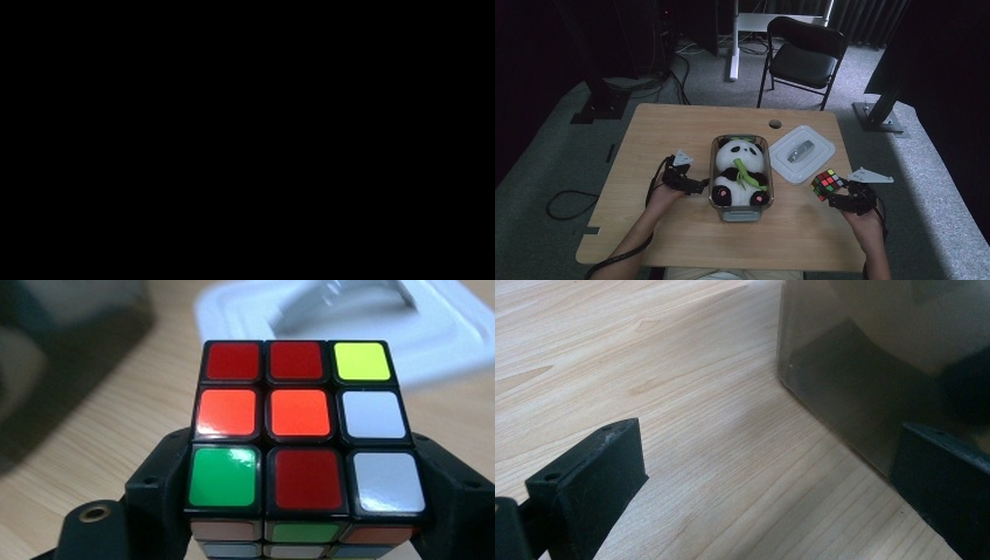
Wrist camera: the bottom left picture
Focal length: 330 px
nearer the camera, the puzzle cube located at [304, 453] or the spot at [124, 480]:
puzzle cube located at [304, 453]
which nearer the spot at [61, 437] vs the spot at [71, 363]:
spot at [61, 437]
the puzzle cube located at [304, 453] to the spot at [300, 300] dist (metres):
0.203
